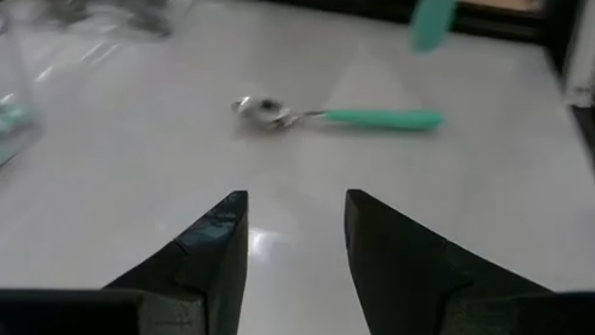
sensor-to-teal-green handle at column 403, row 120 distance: 37.3 cm.
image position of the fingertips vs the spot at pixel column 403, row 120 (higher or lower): Lower.
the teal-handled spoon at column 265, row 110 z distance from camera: 38.6 cm.
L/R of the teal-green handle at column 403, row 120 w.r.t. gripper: Right.
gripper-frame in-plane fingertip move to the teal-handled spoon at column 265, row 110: Left 0.2 cm, down 4.7 cm.
